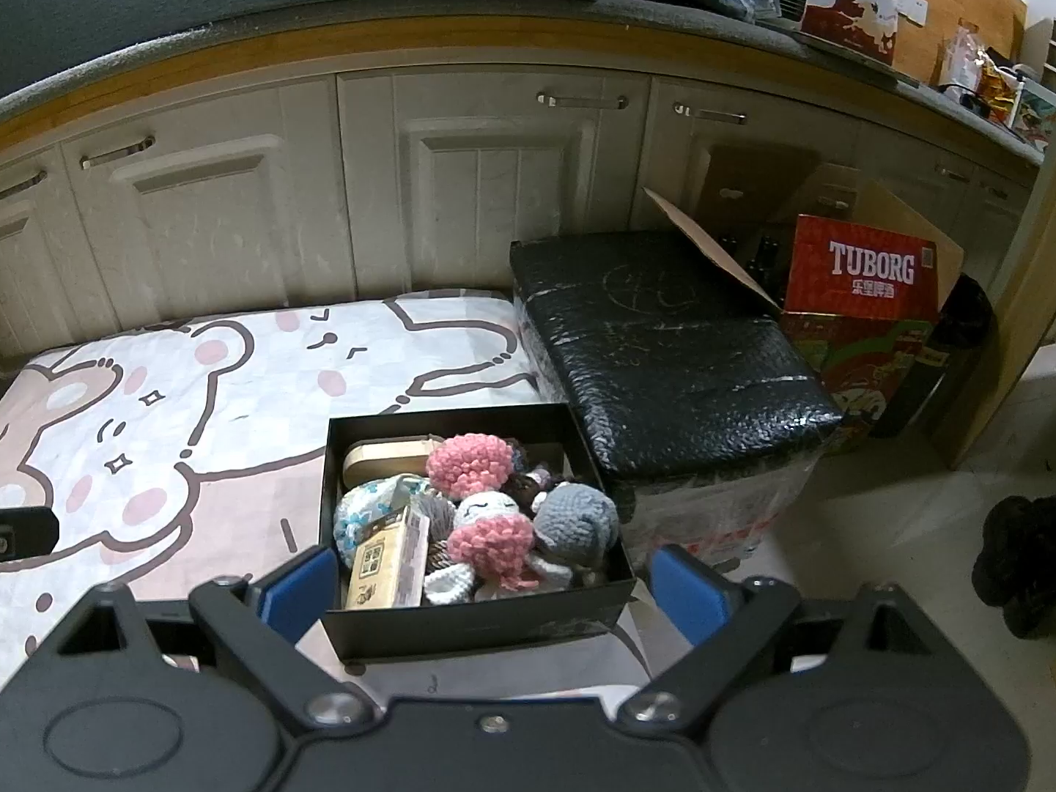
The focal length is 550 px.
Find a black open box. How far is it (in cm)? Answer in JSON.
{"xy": [481, 623], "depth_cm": 32.4}
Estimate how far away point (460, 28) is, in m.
0.437
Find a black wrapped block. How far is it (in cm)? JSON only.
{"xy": [672, 370], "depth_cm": 46.1}
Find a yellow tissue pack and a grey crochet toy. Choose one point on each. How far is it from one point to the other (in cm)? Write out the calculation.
Yellow tissue pack: pixel (386, 560), depth ~ 32.7 cm
Grey crochet toy: pixel (575, 517), depth ~ 33.4 cm
Gap across the image ~ 12.1 cm
Depth gap = 33.4 - 32.7 = 0.7 cm
Total distance = sqrt(gap across the image**2 + depth gap**2) = sqrt(12.1**2 + 0.7**2) = 12.1 cm
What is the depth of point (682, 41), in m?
0.465
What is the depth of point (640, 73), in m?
0.515
